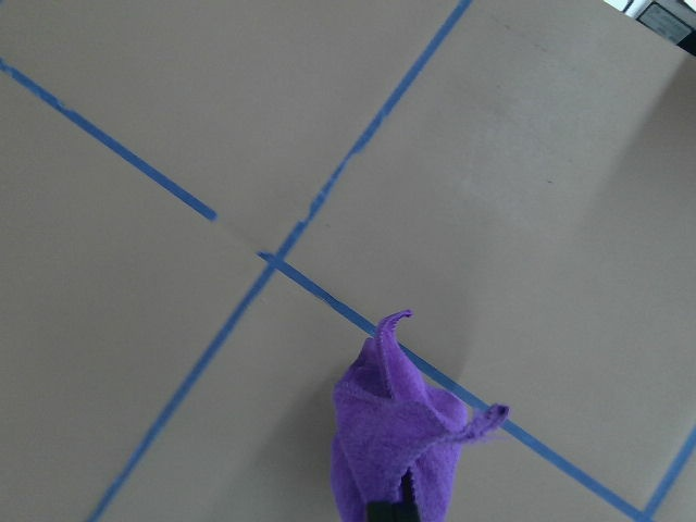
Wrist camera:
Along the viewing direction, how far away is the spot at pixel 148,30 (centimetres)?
50.9 centimetres.
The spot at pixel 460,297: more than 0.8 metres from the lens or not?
No.
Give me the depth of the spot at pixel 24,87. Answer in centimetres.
Close to 50.6 centimetres.
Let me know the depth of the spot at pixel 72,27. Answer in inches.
20.2 inches or so.
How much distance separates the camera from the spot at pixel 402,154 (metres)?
Roughly 0.488 metres from the viewpoint.
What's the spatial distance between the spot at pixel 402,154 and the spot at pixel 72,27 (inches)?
Just about 14.3 inches.
